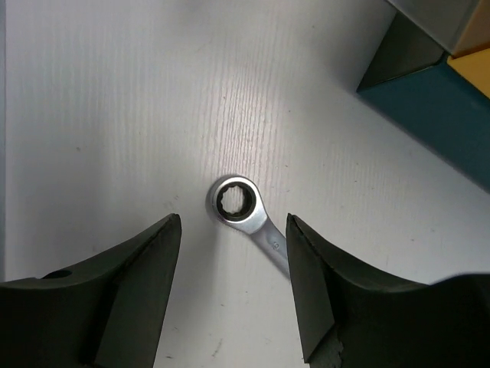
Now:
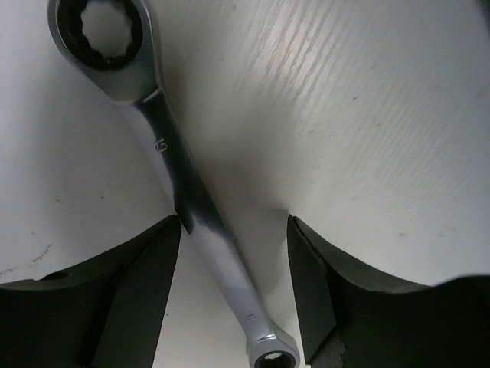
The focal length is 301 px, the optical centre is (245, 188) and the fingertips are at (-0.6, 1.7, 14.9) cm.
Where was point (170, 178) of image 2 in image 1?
[284, 262]
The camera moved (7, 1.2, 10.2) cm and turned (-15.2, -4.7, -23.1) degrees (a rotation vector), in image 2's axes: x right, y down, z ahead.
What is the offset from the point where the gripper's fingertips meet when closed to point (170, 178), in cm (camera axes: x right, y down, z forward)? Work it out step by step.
Match in image 1: (284, 262)
Lens distortion: small
Corrected for the turn = (284, 262) rotated by (15.2, 4.7, 23.1) degrees = (291, 197)
Shift in x = 291 − 170 = 121 px
Pixels from centre = 291 − 245 = 46 px
Depth = (focal length × move right − pixels from centre × move ahead) ÷ shift = (301 × 7 − 46 × 10.2) ÷ 121 = (2107 − 469.2) ÷ 121 = 1637.8 ÷ 121 = 13.5 cm
Right of the camera = (x − centre x) × depth ÷ focal length = (170 − 245) × 13.5 ÷ 301 = -3.4 cm
Down from the camera = (y − centre y) × depth ÷ focal length = (178 − 188) × 13.5 ÷ 301 = -0.4 cm
Offset = (right, down, depth) − fingertips = (-3.4, -0.4, 13.5) − (-0.6, 1.7, 14.9) = (-2.8, -2.1, -1.4) cm
Between the fingers? no
